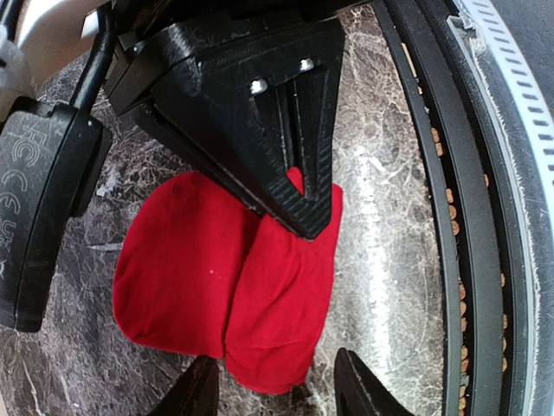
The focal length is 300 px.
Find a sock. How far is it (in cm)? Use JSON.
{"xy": [281, 301], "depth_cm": 9.9}
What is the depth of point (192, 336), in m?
0.110
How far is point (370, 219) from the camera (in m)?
0.136
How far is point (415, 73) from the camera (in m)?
0.159
